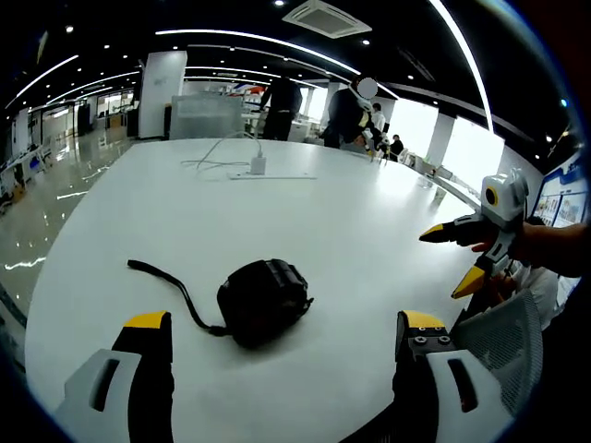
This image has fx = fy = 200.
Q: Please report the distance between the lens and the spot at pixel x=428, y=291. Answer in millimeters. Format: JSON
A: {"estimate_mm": 288}
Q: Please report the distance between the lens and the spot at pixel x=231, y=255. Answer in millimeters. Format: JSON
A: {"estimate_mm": 282}
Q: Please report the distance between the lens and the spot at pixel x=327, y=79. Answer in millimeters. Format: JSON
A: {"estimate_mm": 5275}
